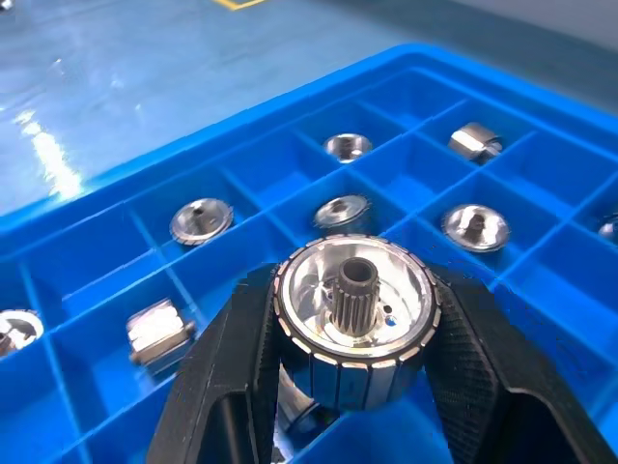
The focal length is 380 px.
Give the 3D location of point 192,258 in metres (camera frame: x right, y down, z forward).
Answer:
(-0.052, 0.013, 0.179)

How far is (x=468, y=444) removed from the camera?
6.8cm

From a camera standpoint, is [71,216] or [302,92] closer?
[71,216]

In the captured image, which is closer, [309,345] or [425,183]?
[309,345]

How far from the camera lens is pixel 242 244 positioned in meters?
0.194

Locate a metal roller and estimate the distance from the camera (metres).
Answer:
(355, 309), 0.073 metres

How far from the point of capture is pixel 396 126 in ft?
0.795

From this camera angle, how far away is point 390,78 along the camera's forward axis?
10.26 inches

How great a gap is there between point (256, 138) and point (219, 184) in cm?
3.4

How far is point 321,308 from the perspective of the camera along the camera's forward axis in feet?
0.265

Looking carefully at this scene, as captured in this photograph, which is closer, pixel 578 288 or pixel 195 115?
pixel 578 288

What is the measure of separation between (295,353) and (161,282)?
0.117m

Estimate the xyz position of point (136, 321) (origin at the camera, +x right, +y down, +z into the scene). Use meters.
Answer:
(-0.072, 0.038, 0.163)

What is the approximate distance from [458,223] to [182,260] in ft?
0.459

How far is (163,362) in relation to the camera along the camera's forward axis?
0.533 feet

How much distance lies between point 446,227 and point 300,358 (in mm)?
148

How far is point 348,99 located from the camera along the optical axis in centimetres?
25.0

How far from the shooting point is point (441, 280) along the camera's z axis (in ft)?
0.270
